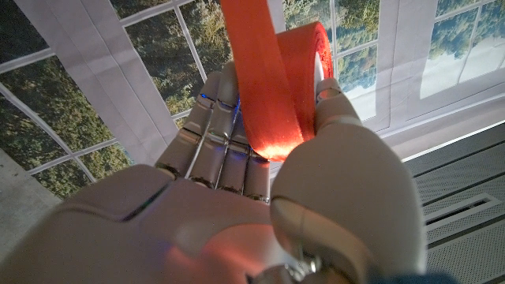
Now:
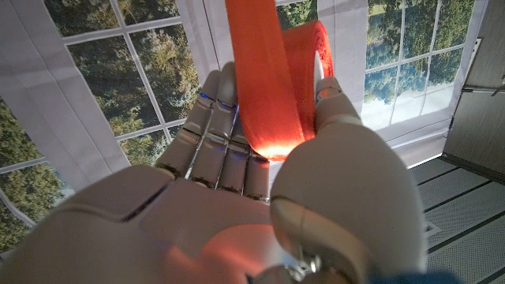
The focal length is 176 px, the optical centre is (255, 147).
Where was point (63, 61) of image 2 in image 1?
[123, 45]
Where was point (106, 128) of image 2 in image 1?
[164, 108]
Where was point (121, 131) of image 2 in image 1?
[176, 110]
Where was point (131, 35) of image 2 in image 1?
[181, 8]
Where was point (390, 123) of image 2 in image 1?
[457, 82]
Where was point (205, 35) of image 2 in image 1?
out of view
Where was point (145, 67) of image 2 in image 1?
[195, 42]
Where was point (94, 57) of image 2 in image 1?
[149, 36]
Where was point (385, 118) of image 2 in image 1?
[452, 76]
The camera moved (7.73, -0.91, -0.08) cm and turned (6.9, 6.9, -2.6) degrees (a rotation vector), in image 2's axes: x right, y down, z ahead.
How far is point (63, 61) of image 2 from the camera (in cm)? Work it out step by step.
In image 1: (123, 45)
Lens distortion: small, but non-square pixels can throw off triangulation
Depth: about 36.1 cm
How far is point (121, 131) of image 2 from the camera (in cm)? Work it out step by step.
In image 1: (176, 110)
Lens distortion: small
Without the rotation = (176, 110) rotated by (-6.9, -6.9, 2.6) degrees = (152, 126)
Parallax in x = 152 - 121 = 31 px
Pixels from centre = 152 - 255 = -103 px
Depth = (focal length * move right - pixels from centre * move ahead) / parallax = (176 * 7.73 - (-103) * (-0.08)) / 31 = (1360.48 - 8.24) / 31 = 1352.24 / 31 = 43.6 cm
